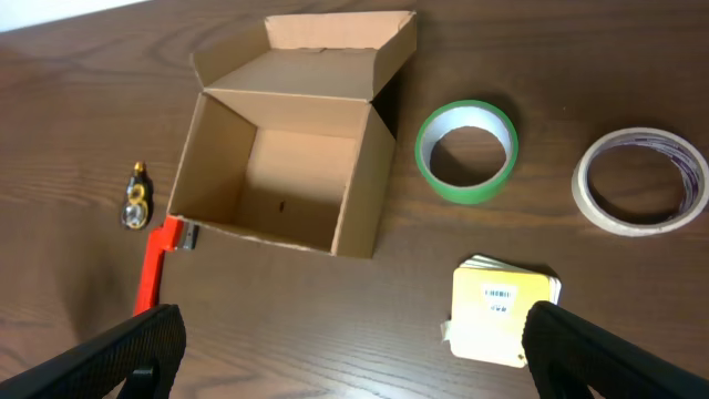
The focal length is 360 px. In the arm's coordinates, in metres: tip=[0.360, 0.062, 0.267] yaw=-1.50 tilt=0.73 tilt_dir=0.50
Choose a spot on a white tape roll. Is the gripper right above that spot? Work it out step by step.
White tape roll: at (656, 139)
Going straight down, the gripper lands at: (450, 294)
Offset right in the picture ≈ 0.176 m
Offset up in the picture ≈ 0.129 m
Picture right, in the arm's axes = (cos(yaw), sin(yaw)) = (cos(-1.50), sin(-1.50)) = (0.071, -0.997)
Picture up, in the arm's axes = (-sin(yaw), cos(yaw)) = (0.997, 0.071)
Move = offset right × picture right + offset up × picture up = 0.176 × (0.071, -0.997) + 0.129 × (0.997, 0.071) = (0.141, -0.166) m
Goal = tip + move = (0.360, 0.062) + (0.141, -0.166) = (0.501, -0.104) m
Length of the move = √(0.141² + (-0.166)²) = 0.218 m
Lined up (within 0.02 m)? 0.218 ≥ 0.02, so no
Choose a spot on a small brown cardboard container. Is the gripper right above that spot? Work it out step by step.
Small brown cardboard container: at (289, 150)
Going straight down, the gripper lands at: (450, 294)
Offset right in the picture ≈ -0.182 m
Offset up in the picture ≈ 0.165 m
Picture right, in the arm's axes = (cos(yaw), sin(yaw)) = (cos(-1.50), sin(-1.50)) = (0.071, -0.997)
Picture up, in the arm's axes = (-sin(yaw), cos(yaw)) = (0.997, 0.071)
Move = offset right × picture right + offset up × picture up = -0.182 × (0.071, -0.997) + 0.165 × (0.997, 0.071) = (0.152, 0.193) m
Goal = tip + move = (0.360, 0.062) + (0.152, 0.193) = (0.512, 0.255) m
Length of the move = √(0.152² + 0.193²) = 0.246 m
Lined up (within 0.02 m)? 0.246 ≥ 0.02, so no
